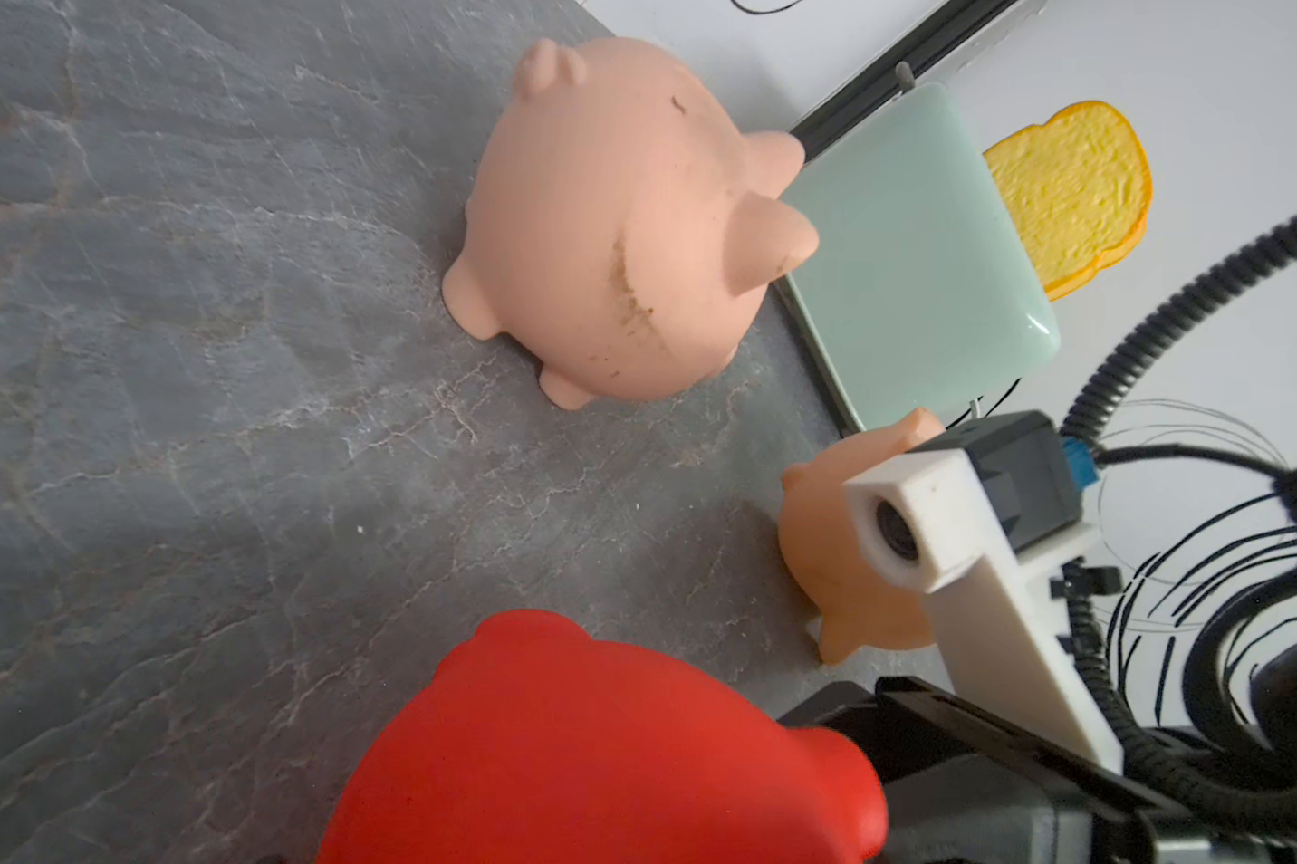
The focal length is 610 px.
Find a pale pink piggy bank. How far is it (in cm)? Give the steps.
Pixel: (634, 234)
Edges: (487, 146), (751, 321)
Size in the image = sqrt((751 - 487)^2 + (321 - 146)^2) = 317 px
Actual size: about 10.5 cm
Depth = focal length * actual size / size in the image = 610 * 10.5 / 317 = 20.2 cm
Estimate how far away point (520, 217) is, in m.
0.194
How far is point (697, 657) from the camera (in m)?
0.271
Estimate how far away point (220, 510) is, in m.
0.145
